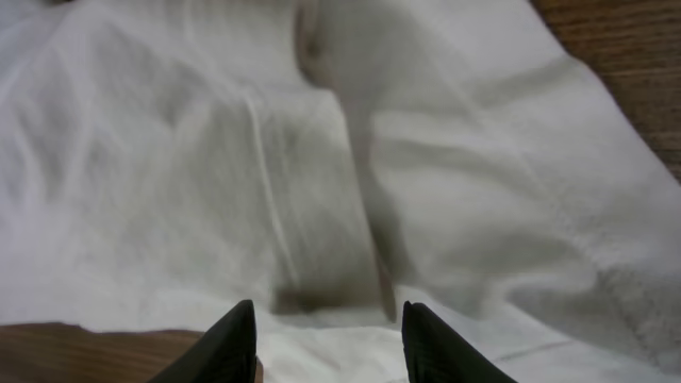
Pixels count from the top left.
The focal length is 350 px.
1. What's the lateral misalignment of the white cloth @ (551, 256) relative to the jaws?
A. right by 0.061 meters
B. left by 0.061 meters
A
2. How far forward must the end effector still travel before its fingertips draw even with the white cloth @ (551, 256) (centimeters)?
0.9 centimeters
